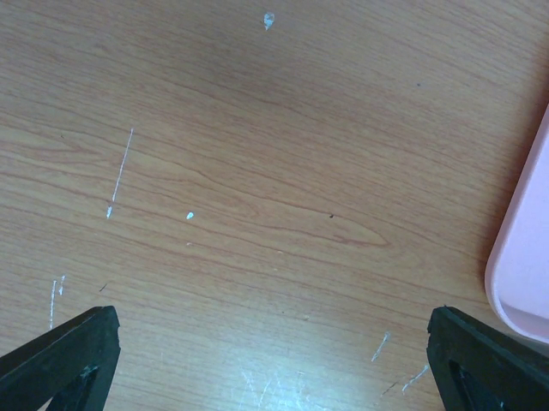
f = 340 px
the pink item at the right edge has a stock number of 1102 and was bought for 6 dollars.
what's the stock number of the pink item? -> the pink item's stock number is 1102.
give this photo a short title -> scratched wood-grain surface with pink object
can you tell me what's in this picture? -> it's a view down at a scratched, wood-grain surface, with two dark gripper fingers at the bottom corners and part of a smooth pink object with a rounded corner at the right edge.
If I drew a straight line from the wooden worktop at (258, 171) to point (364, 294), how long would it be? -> ~9.0 centimeters
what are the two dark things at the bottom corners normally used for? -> gripping and picking things up
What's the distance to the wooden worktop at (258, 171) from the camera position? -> ~17.5 centimeters
